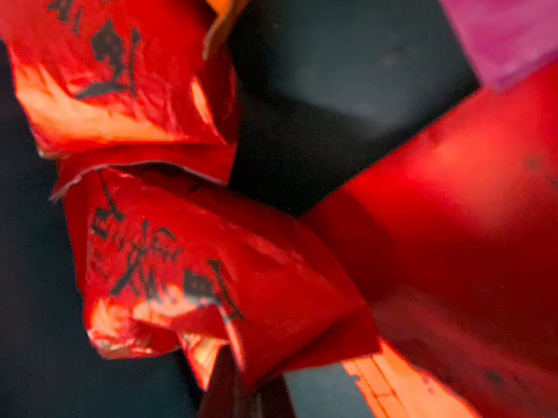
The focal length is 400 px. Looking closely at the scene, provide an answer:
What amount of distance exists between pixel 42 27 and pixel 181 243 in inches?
1.93

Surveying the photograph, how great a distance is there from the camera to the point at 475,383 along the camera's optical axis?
9.1cm

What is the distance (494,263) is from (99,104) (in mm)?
80

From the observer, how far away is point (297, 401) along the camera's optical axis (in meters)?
0.135

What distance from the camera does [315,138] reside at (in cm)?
9.6

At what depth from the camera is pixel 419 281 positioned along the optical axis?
9.1 centimetres

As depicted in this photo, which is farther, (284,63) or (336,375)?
(336,375)

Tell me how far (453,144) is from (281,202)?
0.147 feet

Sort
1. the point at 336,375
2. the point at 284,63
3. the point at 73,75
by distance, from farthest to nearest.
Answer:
the point at 336,375 > the point at 284,63 > the point at 73,75

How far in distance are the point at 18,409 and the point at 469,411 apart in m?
0.105

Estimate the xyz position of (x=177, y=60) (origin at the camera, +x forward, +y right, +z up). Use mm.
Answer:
(73, -20, 27)

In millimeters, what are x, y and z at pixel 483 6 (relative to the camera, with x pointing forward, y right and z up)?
(55, 27, 25)

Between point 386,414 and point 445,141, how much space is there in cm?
6.5

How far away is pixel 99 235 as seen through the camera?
0.088m

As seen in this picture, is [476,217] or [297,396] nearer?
[476,217]

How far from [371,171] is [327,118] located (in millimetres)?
15

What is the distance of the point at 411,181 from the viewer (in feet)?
0.277

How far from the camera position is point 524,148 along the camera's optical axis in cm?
7.2

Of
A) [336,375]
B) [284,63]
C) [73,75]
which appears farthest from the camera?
[336,375]

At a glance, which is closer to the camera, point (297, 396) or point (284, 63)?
point (284, 63)

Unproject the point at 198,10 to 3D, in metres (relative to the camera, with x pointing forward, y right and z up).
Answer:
(0.076, -0.016, 0.038)

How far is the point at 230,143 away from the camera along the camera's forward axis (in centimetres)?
8.4

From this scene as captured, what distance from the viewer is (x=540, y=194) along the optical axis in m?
0.074
